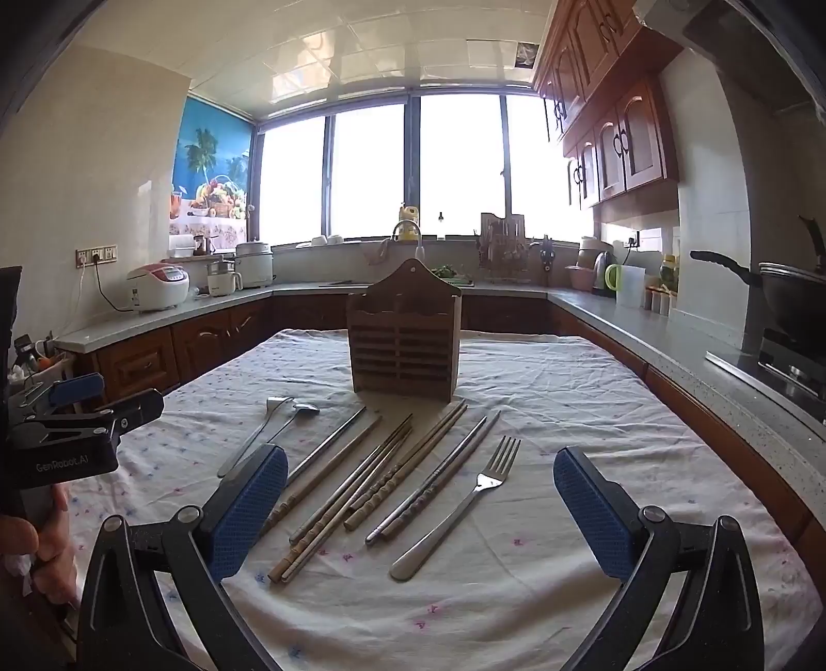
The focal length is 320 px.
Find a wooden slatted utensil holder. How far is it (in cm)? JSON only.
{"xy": [406, 322], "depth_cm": 40.2}
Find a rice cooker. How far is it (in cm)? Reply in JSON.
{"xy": [156, 285], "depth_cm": 98.9}
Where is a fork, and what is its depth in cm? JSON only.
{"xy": [497, 469], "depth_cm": 27.3}
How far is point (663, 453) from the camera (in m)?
0.26
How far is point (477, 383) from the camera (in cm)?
47.7
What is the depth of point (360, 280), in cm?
204.7
